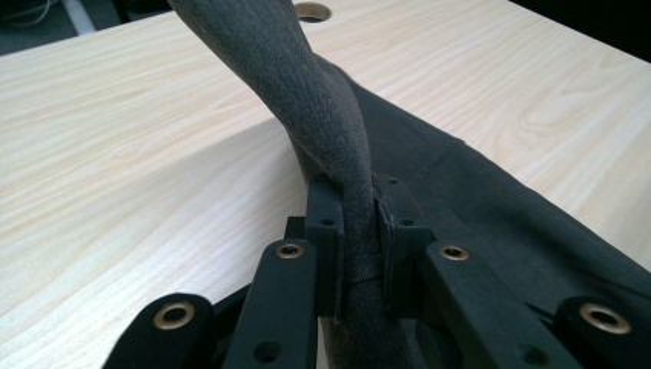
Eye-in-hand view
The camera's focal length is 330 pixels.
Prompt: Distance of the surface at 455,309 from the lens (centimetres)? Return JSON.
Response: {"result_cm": 5.8}

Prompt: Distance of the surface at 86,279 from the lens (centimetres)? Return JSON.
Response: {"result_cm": 18.2}

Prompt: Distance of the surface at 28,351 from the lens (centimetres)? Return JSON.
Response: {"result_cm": 15.9}

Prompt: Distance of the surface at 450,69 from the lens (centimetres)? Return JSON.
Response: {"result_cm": 32.9}

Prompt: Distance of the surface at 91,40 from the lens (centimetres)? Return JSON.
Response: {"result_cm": 31.9}

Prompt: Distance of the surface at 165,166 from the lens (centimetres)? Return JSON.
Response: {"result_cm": 23.2}

